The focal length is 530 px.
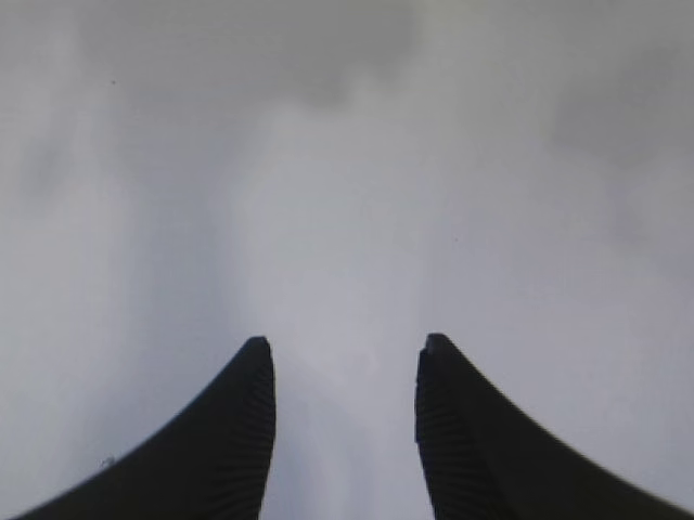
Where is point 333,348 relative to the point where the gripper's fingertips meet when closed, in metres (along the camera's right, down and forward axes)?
(-0.008, 0.036, 0.178)

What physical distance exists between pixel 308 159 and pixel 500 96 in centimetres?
10.8

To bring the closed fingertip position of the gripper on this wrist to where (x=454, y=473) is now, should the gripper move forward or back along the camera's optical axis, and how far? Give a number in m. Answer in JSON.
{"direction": "back", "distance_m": 0.031}

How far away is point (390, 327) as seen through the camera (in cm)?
30.0

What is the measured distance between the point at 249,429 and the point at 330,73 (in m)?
0.219

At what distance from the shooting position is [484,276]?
300 mm

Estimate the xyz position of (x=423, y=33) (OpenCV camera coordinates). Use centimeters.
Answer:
(3.8, -10.7, 27.6)

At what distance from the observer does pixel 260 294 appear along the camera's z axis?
29.1 centimetres

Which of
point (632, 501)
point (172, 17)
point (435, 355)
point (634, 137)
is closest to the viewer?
point (632, 501)

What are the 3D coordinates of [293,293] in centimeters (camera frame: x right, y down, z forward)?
(-3.1, 2.9, 29.2)

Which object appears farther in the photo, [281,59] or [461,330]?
[461,330]

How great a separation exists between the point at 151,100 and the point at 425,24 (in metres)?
0.145

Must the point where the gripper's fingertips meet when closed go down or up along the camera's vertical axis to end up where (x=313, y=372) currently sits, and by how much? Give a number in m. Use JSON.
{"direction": "down", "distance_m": 0.049}

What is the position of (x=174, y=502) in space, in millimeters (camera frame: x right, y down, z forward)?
(-20, 30, 62)

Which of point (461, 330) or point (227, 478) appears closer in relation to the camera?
point (227, 478)

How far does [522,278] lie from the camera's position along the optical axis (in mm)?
302

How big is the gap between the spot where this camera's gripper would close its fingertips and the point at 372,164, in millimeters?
177

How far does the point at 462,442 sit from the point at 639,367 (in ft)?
0.924

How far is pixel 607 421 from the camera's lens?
1.055ft

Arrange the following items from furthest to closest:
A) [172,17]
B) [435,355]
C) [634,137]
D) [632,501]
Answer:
[634,137] > [172,17] > [435,355] > [632,501]

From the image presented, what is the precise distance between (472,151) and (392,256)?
7.2 cm

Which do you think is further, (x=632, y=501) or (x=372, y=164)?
(x=372, y=164)

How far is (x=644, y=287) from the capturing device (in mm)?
309

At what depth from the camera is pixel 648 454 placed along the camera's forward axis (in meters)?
0.328

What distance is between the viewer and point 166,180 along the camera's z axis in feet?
0.911

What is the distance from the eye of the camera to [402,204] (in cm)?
29.0
